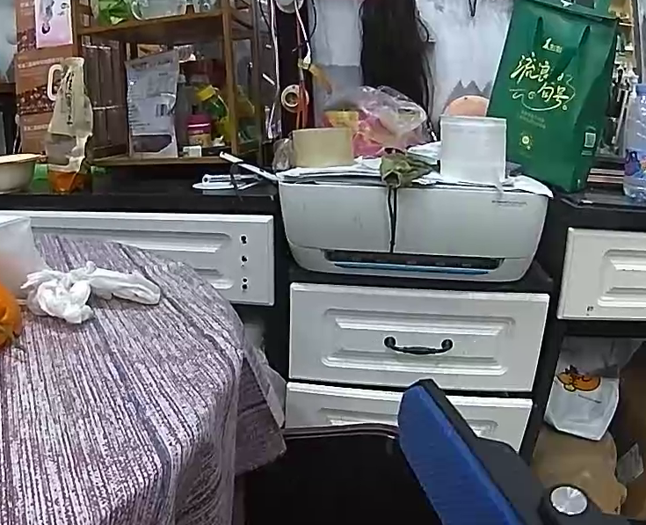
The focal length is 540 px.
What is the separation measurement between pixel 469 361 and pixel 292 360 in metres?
0.299

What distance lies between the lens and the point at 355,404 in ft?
2.948

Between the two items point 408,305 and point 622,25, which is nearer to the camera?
point 408,305

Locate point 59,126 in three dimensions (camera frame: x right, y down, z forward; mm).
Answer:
(-499, -265, 928)

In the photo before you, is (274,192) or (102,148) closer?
(274,192)

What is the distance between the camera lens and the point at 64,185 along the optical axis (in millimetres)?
920

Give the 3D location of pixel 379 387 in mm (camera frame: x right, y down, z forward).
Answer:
(101, 209, 900)

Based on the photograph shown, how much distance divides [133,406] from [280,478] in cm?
31.6

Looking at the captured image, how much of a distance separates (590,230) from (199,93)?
80.8cm

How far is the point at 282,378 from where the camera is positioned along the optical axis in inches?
36.32

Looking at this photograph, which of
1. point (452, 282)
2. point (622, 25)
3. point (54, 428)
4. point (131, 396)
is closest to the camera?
point (54, 428)

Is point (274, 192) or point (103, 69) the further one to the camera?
point (103, 69)

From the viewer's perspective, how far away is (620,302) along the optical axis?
0.810 metres

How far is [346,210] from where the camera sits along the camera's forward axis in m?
0.785

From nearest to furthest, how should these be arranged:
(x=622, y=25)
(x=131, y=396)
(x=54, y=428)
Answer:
(x=54, y=428)
(x=131, y=396)
(x=622, y=25)

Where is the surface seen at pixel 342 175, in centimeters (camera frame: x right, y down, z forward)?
(3.0, -12.5, 78.3)

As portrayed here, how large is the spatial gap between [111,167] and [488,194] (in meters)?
0.790

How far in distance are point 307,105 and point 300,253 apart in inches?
16.48

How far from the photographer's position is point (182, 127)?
106.7 cm

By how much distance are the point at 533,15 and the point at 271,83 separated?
572 millimetres

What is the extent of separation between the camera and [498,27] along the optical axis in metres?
1.090

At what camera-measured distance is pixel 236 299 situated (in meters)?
0.882

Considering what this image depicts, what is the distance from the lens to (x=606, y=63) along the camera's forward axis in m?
0.761
